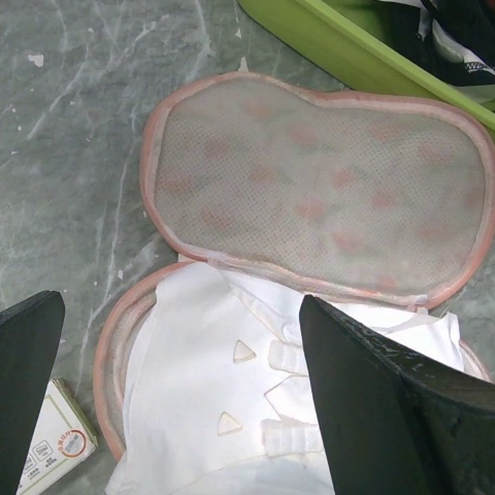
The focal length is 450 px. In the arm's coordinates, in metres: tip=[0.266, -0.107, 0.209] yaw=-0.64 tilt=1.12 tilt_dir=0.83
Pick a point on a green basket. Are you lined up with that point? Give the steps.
Green basket: at (335, 30)
Where the gripper would land if it went straight down: (142, 326)
Gap right in the image ~ 0.139 m
Gap up in the image ~ 0.230 m
Image right, in the arm's axes = (cos(yaw), sin(yaw)) = (cos(-0.64), sin(-0.64)) = (0.802, -0.597)
Image up, in the arm's axes = (-sin(yaw), cos(yaw)) = (0.597, 0.802)
Move = gap right * image right + gap up * image up = 0.139 * (0.802, -0.597) + 0.230 * (0.597, 0.802) = (0.249, 0.101) m
Target = tip + move = (0.266, -0.107) + (0.249, 0.101) = (0.515, -0.006) m
Distance to move = sqrt(0.249**2 + 0.101**2) = 0.269 m
Lined up (within 0.02 m)? 0.269 >= 0.02, so no
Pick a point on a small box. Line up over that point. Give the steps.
Small box: at (64, 437)
Where the gripper would land if it went straight down: (142, 326)
Gap right in the image ~ -0.045 m
Gap up in the image ~ -0.071 m
Image right, in the arm's axes = (cos(yaw), sin(yaw)) = (cos(-0.64), sin(-0.64)) = (0.802, -0.597)
Image up, in the arm's axes = (-sin(yaw), cos(yaw)) = (0.597, 0.802)
Move = gap right * image right + gap up * image up = -0.045 * (0.802, -0.597) + (-0.071) * (0.597, 0.802) = (-0.078, -0.030) m
Target = tip + move = (0.266, -0.107) + (-0.078, -0.030) = (0.188, -0.137) m
Distance to move = sqrt((-0.078)**2 + (-0.030)**2) = 0.084 m
Lined up before the move (within 0.02 m)? 0.084 >= 0.02, so no
